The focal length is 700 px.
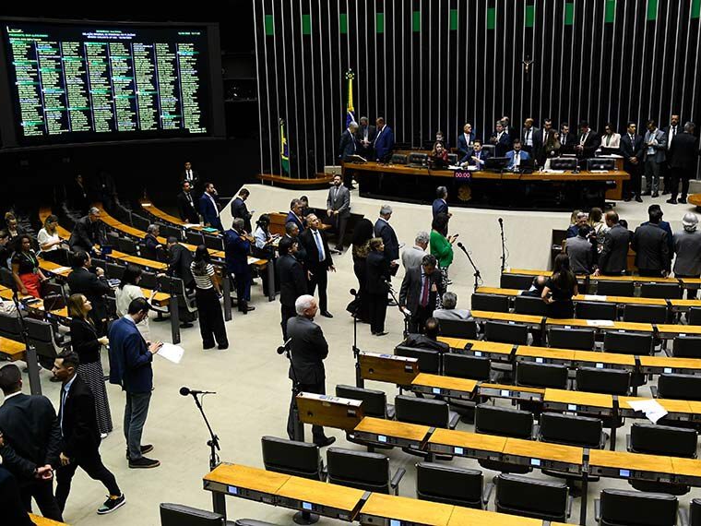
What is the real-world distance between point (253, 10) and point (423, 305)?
38.6ft

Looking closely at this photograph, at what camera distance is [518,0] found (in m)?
16.4

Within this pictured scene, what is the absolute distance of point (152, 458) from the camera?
6407 millimetres

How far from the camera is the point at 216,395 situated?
7.63 m

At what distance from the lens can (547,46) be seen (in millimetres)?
16278

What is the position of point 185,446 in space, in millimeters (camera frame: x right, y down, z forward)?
(-1545, 1719, 6623)

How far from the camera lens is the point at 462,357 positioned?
684 centimetres

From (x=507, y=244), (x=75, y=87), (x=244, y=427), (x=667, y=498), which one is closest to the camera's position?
(x=667, y=498)

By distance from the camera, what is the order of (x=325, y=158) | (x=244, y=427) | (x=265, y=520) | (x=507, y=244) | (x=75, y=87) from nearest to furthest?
(x=265, y=520), (x=244, y=427), (x=507, y=244), (x=75, y=87), (x=325, y=158)

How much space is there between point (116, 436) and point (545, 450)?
4.12m

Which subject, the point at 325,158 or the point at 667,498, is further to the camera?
the point at 325,158

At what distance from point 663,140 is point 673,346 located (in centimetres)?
745

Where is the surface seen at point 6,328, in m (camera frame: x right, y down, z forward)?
(-4.10, 0.79, 8.44)

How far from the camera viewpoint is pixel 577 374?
21.1 feet

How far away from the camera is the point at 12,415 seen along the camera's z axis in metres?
4.74

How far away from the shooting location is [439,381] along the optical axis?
21.1 ft

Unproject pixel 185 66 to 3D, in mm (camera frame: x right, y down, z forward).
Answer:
(-3779, -4500, 16200)

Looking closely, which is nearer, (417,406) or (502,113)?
(417,406)

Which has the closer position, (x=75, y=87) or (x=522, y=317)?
(x=522, y=317)

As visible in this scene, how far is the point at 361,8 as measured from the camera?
17.4 meters

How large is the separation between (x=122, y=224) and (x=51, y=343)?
7.99m

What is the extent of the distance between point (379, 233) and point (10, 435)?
6.19m

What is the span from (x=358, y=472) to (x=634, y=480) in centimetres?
197
